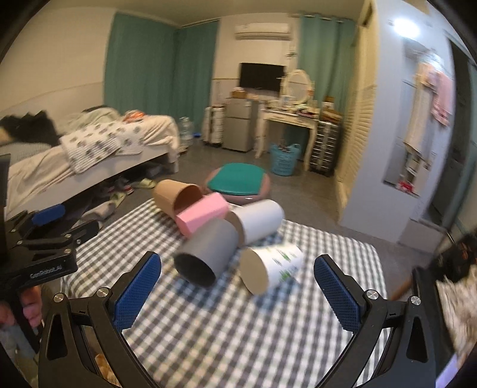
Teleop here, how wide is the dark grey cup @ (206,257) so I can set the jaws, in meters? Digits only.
0.065

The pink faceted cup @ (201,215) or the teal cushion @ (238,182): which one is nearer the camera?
pink faceted cup

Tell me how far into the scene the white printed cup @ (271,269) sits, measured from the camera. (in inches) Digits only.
8.5

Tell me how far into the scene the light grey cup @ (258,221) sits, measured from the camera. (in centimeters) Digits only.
31.2

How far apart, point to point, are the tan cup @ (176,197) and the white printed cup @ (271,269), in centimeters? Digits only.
23.8

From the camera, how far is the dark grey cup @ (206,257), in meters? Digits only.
0.220

